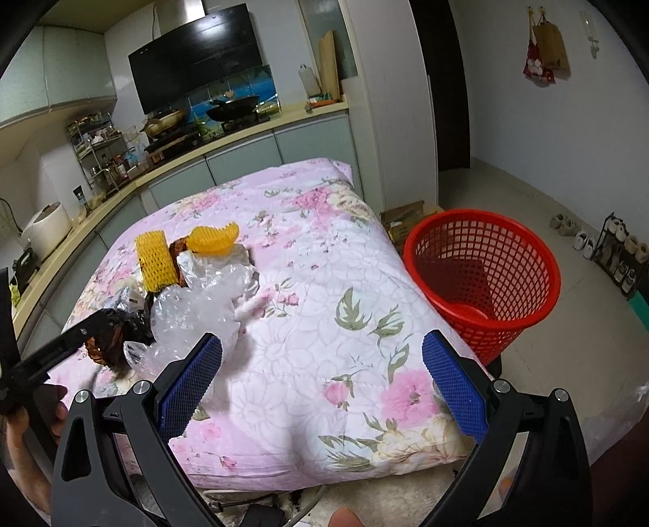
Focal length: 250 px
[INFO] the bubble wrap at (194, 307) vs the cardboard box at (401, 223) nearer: bubble wrap
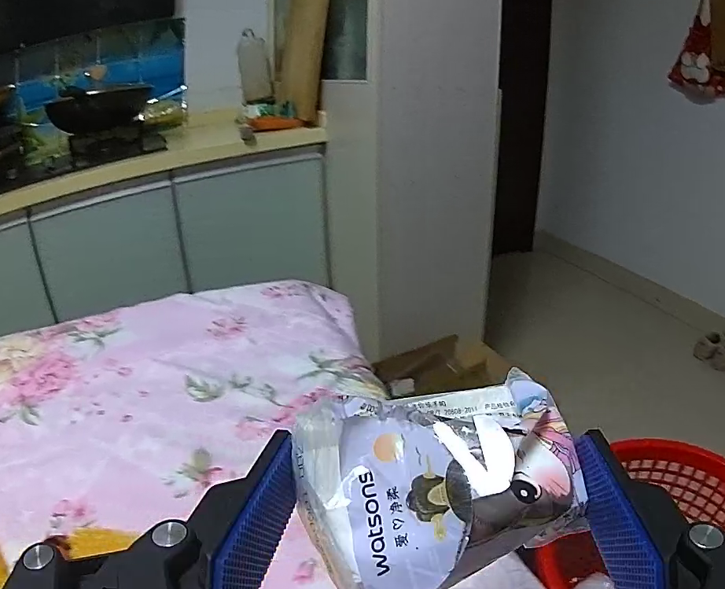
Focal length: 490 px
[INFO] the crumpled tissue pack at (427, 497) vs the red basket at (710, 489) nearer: crumpled tissue pack
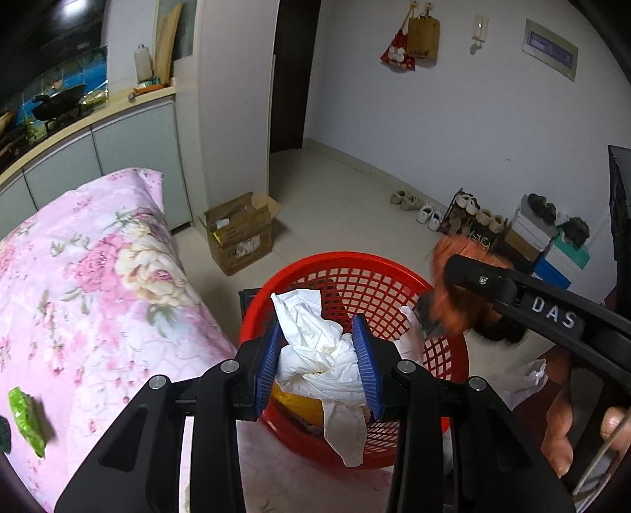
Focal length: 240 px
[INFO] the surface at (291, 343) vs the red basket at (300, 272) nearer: surface at (291, 343)
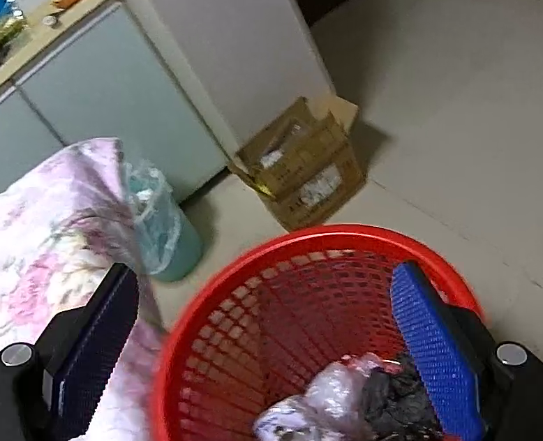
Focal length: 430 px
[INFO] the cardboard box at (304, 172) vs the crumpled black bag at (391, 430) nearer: crumpled black bag
